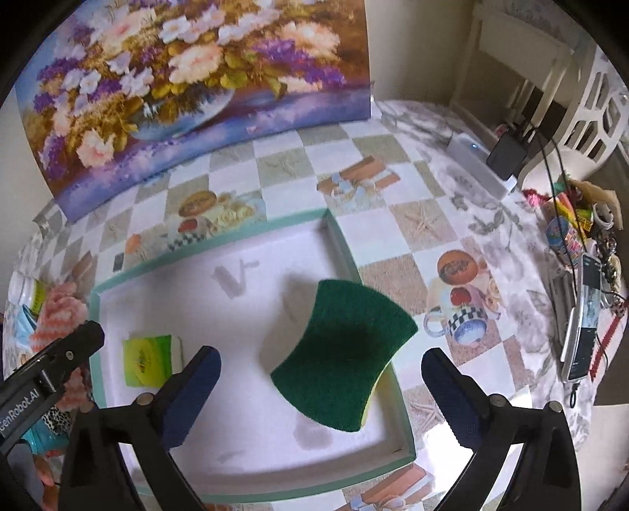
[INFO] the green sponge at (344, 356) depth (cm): 14.9
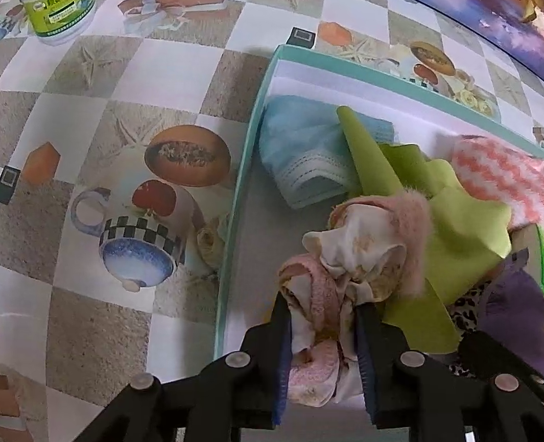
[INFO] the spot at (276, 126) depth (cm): 16.5
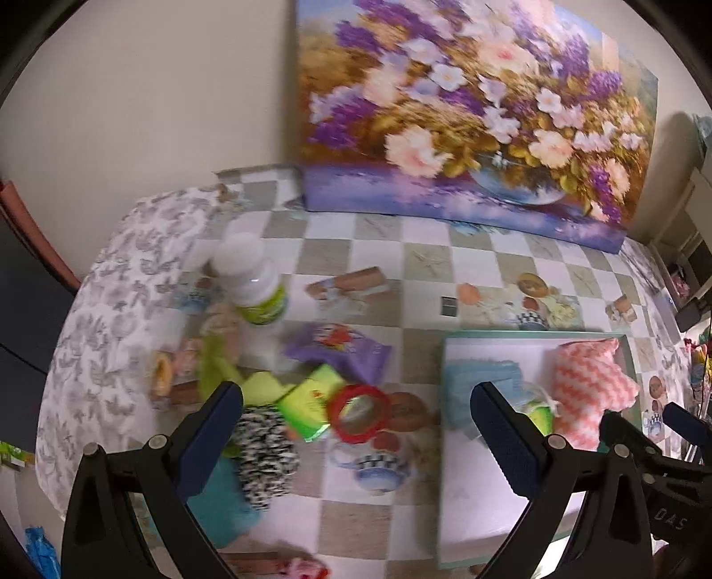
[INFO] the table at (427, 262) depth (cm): 33.3
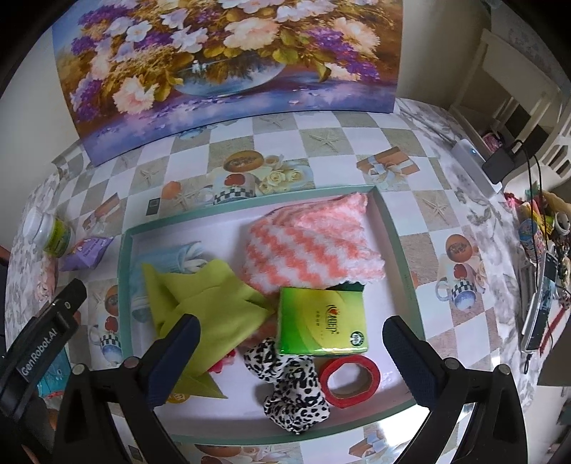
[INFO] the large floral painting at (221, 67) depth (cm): 22.4
